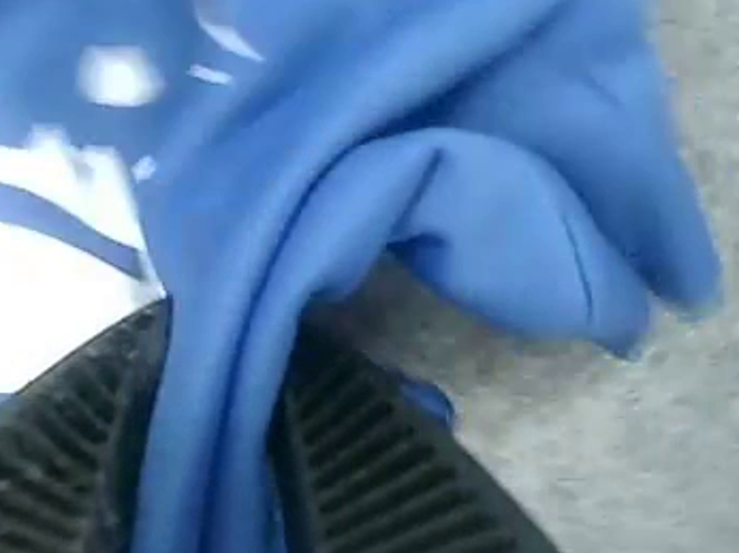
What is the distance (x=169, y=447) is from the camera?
11.8 centimetres

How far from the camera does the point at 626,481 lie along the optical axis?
236mm

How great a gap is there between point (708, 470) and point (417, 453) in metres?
0.152

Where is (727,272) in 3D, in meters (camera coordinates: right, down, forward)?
(0.076, -0.001, 0.218)

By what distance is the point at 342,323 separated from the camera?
0.706 ft

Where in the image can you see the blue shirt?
(244, 86)

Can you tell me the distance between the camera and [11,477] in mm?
96

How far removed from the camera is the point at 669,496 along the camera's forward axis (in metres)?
0.239

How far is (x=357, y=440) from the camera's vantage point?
10.8 centimetres

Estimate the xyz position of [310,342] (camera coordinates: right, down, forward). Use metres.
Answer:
(-0.008, 0.009, 0.127)

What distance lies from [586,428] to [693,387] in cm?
2.5

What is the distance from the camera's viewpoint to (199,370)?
0.394 ft

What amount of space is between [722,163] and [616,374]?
5.2 centimetres

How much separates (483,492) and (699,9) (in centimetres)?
13.2

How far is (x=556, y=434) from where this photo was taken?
0.755 ft
